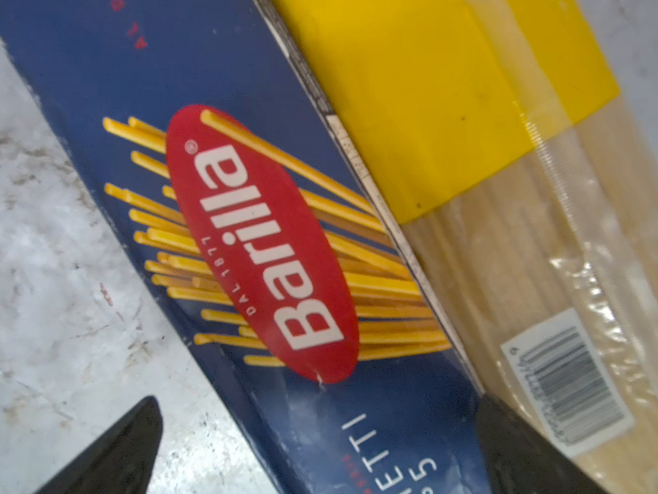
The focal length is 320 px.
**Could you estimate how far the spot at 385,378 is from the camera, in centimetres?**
The camera is 9.6 cm from the spot at 385,378.

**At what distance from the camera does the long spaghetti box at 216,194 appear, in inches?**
3.3 in.

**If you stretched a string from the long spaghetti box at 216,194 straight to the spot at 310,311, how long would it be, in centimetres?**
The distance is about 3.9 cm.

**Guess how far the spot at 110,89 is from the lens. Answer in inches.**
It's about 3.2 in away.

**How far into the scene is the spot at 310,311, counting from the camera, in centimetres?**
The camera is 9.0 cm from the spot at 310,311.

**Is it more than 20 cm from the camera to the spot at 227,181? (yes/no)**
No

